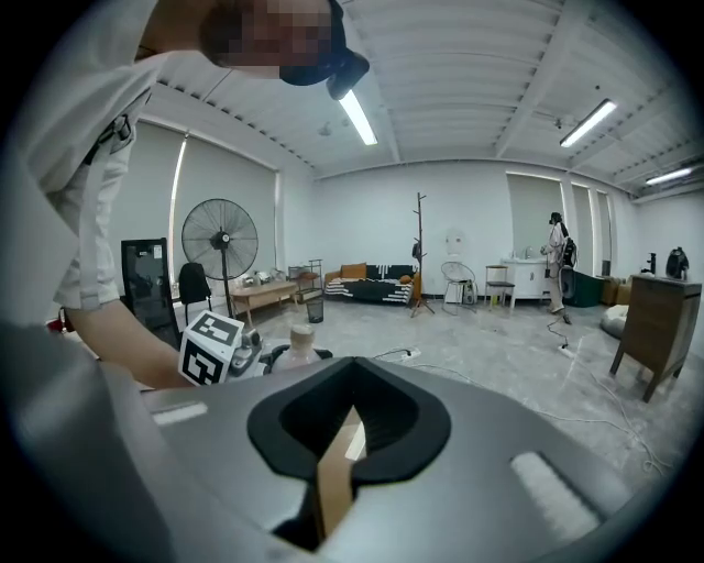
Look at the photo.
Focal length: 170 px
the container near <299, 339> camera range - 0.20 metres
closest between the surface at <442, 315> and the surface at <322, 154> - The surface at <442, 315>
the surface at <241, 285> depth - 2.26 metres
distance from camera to the surface at <257, 140> - 2.02 metres
the surface at <315, 144> depth - 2.52 metres
the surface at <331, 298> z-depth - 3.40 metres
